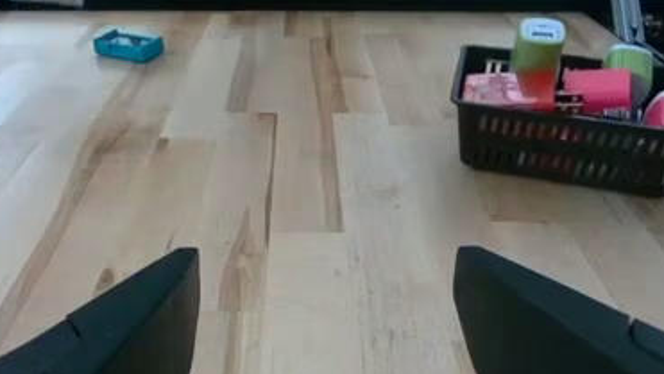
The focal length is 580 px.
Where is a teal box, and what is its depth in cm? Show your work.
Pixel: (127, 45)
Endpoints: (93, 40), (162, 50)
Size in the image = sqrt((162 - 93)**2 + (50 - 40)**2) = 70 px
True size ~ 7.3 cm
Depth = focal length * true size / size in the image = 580 * 7.3 / 70 = 60.5 cm
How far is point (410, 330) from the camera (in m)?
0.269
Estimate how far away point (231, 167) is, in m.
0.405
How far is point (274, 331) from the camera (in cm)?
27.1
